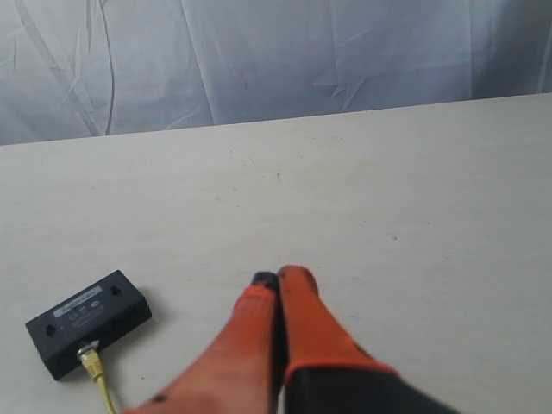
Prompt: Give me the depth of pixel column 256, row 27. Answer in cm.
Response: 74.4

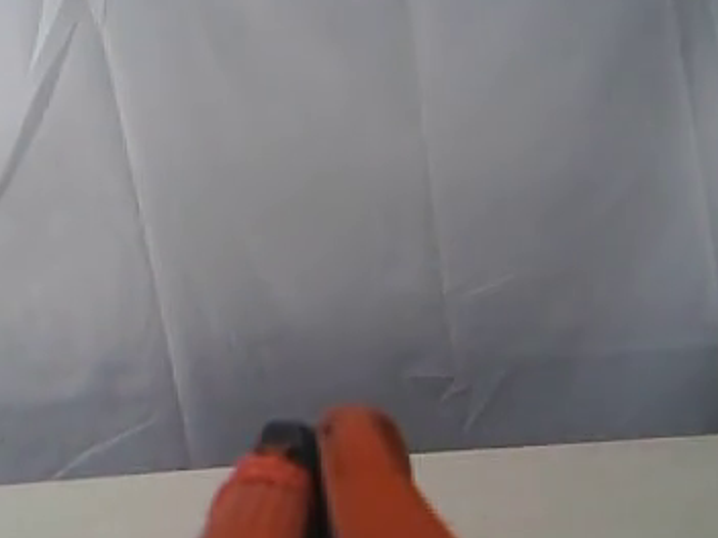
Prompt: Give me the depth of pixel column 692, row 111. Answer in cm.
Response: 79.8

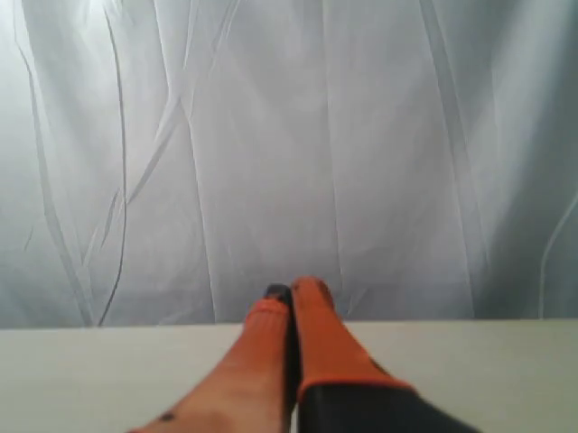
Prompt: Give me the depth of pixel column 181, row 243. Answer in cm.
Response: 85.5

